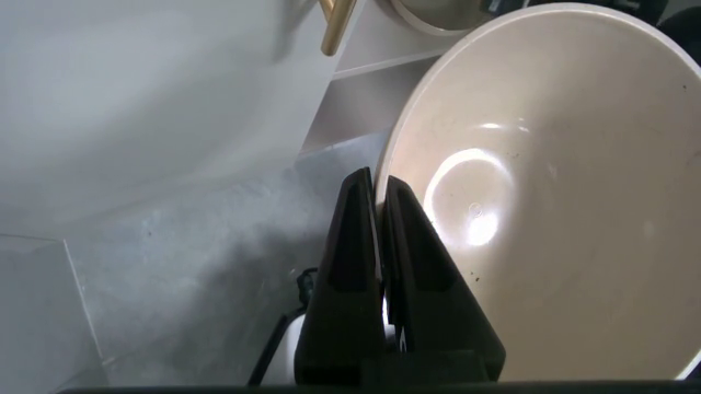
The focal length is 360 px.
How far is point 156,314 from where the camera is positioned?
0.705 meters

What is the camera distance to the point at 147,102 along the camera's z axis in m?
0.247

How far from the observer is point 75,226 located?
1.556 feet

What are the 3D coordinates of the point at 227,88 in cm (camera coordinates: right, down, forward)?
(-9.5, -8.7, 27.4)

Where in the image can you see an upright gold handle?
[336, 26]

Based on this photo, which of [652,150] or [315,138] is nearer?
[652,150]

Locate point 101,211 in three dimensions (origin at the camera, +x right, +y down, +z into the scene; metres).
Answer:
(-0.322, 0.016, 0.453)

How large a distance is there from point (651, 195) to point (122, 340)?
0.832 m

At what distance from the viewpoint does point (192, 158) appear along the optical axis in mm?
395

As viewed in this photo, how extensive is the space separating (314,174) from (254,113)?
1.620ft

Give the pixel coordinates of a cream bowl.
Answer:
[548, 208]

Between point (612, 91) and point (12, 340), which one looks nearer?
point (612, 91)

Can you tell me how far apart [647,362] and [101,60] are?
291 millimetres

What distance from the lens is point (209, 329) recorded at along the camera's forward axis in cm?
73.1

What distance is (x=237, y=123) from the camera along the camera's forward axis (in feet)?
1.146

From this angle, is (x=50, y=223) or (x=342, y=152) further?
(x=342, y=152)

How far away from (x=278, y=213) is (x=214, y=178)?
290mm

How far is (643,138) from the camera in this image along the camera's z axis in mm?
152

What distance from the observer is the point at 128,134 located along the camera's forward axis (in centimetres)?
28.2
